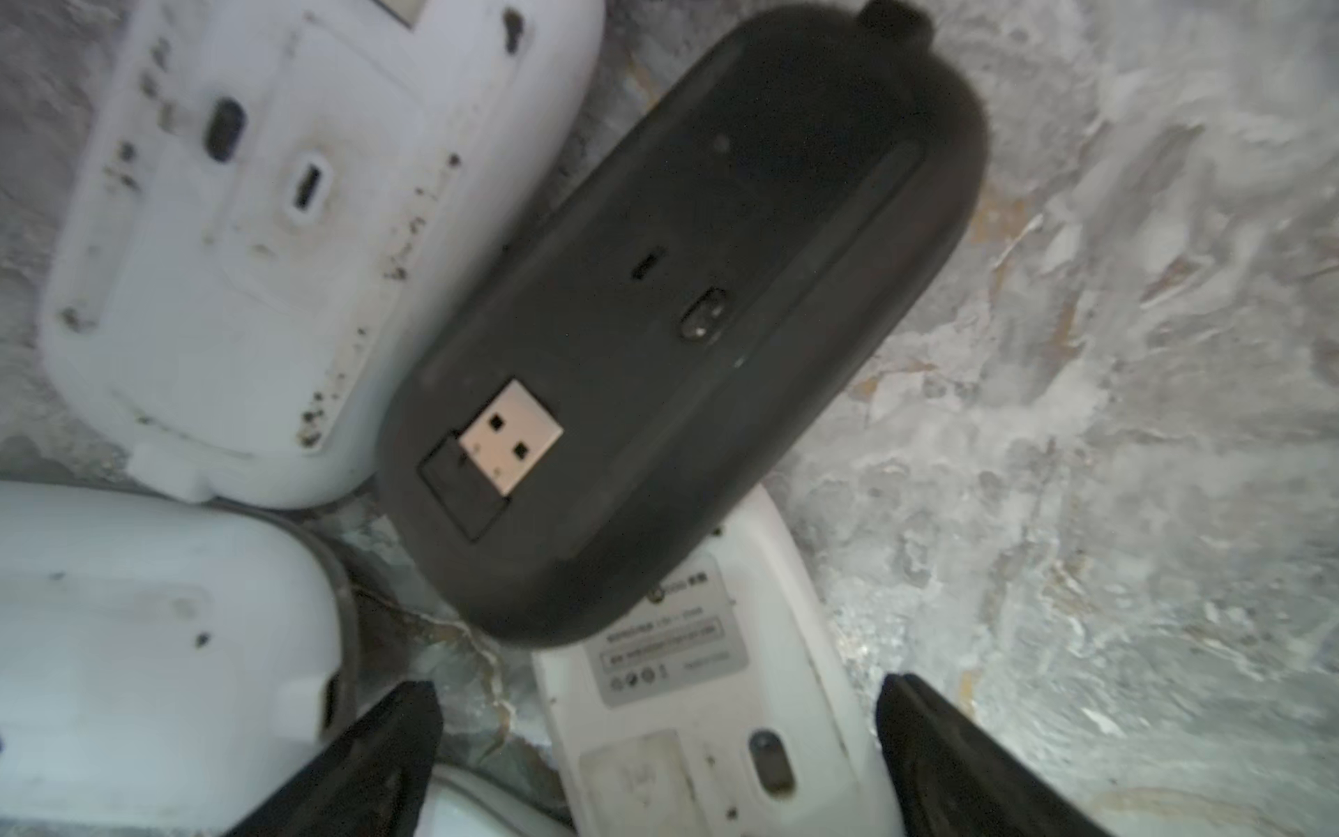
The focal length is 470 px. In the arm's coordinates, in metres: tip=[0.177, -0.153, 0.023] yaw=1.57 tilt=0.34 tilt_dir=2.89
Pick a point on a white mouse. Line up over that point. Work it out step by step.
White mouse: pixel (710, 725)
Going straight down, the gripper lands at: (659, 692)
Gap right in the image ≈ 0.008 m
Gap up in the image ≈ 0.004 m
Image right, in the arm's axes = (cos(yaw), sin(yaw)) = (cos(1.57), sin(1.57)) = (0.001, 1.000)
Image up, in the arm's axes = (-sin(yaw), cos(yaw)) = (-1.000, 0.001)
Move = gap right · image right + gap up · image up = 0.008 · (0.001, 1.000) + 0.004 · (-1.000, 0.001) = (-0.004, 0.008) m
New position = tip + move = (0.177, -0.153) + (-0.004, 0.008) = (0.173, -0.145) m
Distance to move = √((-0.004)² + 0.008²) = 0.009 m
Lined up before moving (within 0.02 m)? 0.009 < 0.02, so yes
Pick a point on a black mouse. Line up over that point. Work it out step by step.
Black mouse: pixel (687, 326)
Going straight down, the gripper lands at: (659, 692)
Gap right in the image ≈ 0.004 m
Gap up in the image ≈ 0.067 m
Image right, in the arm's axes = (cos(yaw), sin(yaw)) = (cos(1.57), sin(1.57)) = (0.001, 1.000)
Image up, in the arm's axes = (-sin(yaw), cos(yaw)) = (-1.000, 0.001)
Move = gap right · image right + gap up · image up = 0.004 · (0.001, 1.000) + 0.067 · (-1.000, 0.001) = (-0.067, 0.004) m
New position = tip + move = (0.177, -0.153) + (-0.067, 0.004) = (0.110, -0.149) m
Distance to move = √((-0.067)² + 0.004²) = 0.067 m
Lined up before moving (within 0.02 m)? 0.067 ≥ 0.02, so no
